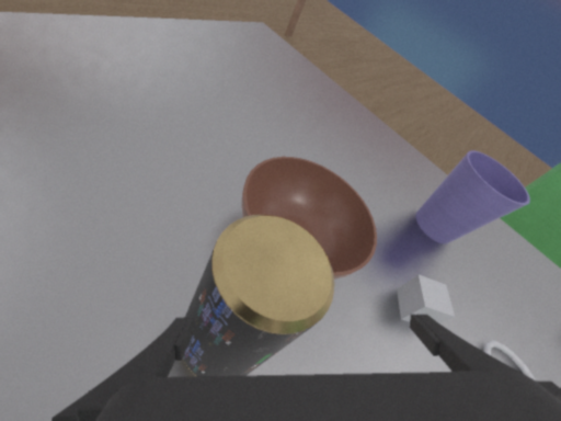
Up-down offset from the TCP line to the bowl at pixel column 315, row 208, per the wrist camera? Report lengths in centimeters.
1.2 cm up
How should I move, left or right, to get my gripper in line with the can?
left
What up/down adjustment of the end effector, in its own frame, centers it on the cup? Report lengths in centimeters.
2.2 cm up
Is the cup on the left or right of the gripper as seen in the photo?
right
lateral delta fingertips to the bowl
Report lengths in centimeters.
3.8 cm right
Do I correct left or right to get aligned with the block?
right
